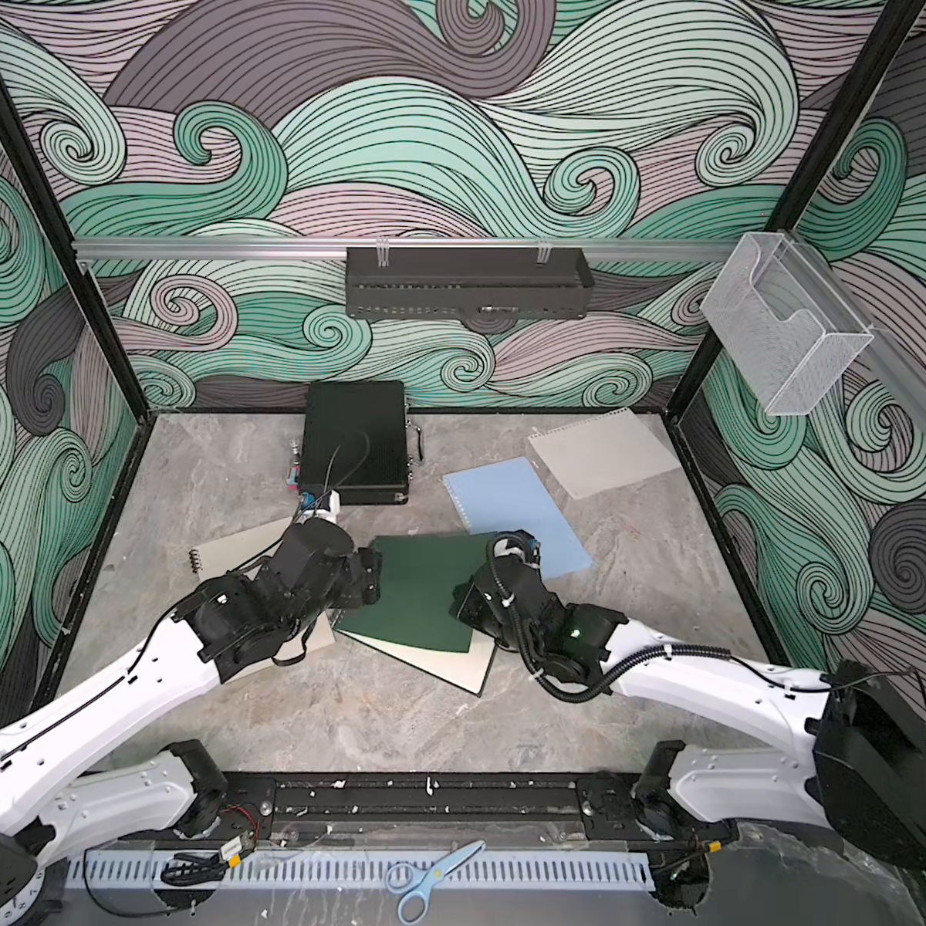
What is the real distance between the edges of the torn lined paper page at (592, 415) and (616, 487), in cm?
18.8
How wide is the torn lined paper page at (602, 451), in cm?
25.4
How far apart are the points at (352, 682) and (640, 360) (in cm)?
87.8
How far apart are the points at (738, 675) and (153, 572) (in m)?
0.87
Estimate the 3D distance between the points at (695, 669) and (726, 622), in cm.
52.4
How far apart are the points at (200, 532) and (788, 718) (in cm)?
89.2
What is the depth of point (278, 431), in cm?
120.5
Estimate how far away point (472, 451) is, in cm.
116.9
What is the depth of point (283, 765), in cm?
78.8
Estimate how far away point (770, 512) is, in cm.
98.7
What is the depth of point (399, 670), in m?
0.88
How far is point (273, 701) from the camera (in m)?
0.85
